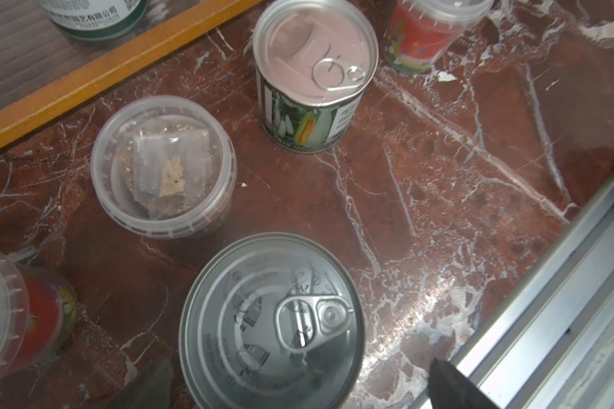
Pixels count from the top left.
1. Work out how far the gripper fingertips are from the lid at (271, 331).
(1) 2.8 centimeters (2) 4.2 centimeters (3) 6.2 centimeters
1
